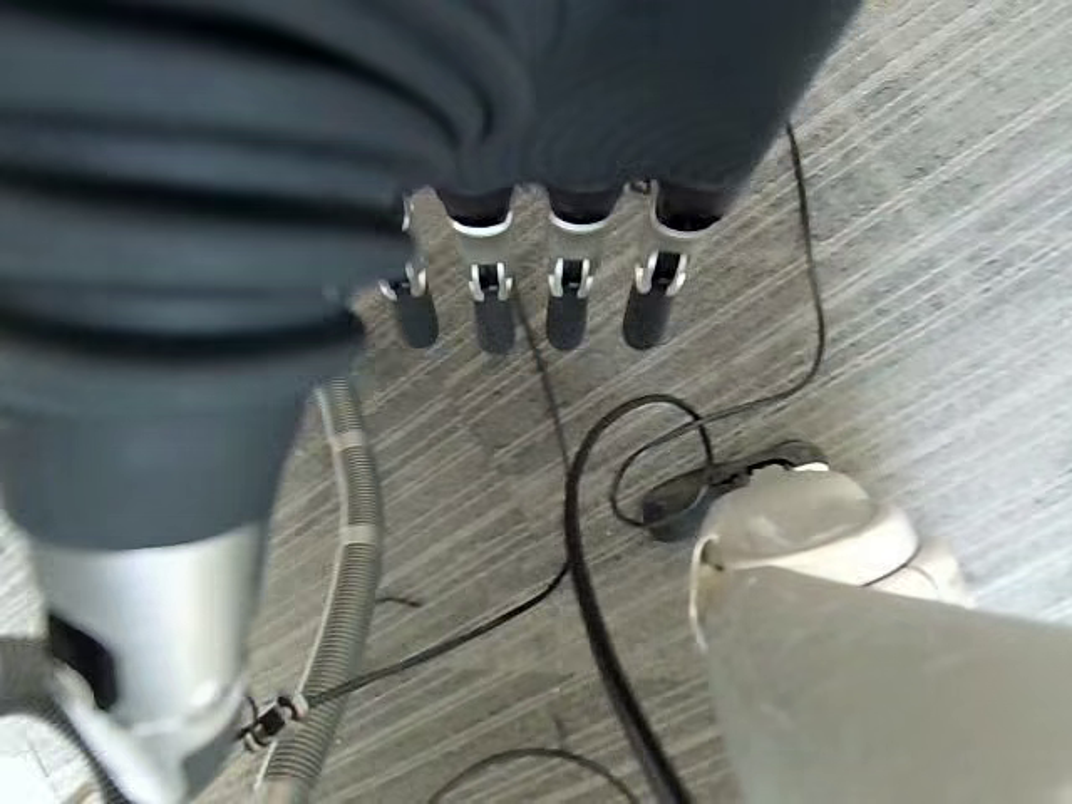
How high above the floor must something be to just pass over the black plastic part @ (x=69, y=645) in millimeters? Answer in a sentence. Measured up from the floor, the highest point of the black plastic part @ (x=69, y=645) is at 526 mm.
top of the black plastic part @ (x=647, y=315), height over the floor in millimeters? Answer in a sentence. Measured up from the floor, the highest point of the black plastic part @ (x=647, y=315) is at 421 mm.
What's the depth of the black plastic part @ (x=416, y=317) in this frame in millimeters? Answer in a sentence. The depth of the black plastic part @ (x=416, y=317) is 162 mm.
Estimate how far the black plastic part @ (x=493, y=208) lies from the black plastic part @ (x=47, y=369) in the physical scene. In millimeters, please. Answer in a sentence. From the black plastic part @ (x=47, y=369) to the black plastic part @ (x=493, y=208) it is 107 mm.
